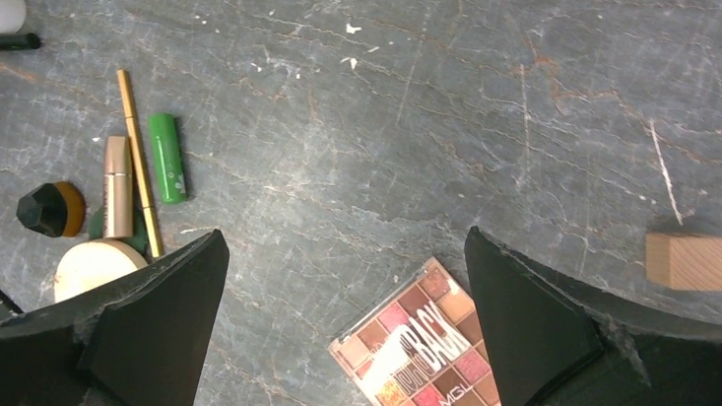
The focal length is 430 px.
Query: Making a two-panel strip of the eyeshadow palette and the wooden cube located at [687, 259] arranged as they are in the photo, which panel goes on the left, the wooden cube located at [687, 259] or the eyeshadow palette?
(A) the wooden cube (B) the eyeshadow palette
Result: (B)
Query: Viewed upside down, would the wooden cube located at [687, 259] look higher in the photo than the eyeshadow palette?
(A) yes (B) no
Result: (B)
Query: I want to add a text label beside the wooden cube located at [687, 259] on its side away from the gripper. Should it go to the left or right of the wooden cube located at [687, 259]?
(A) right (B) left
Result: (A)
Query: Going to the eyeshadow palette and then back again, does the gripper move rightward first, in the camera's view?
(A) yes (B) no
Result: (A)
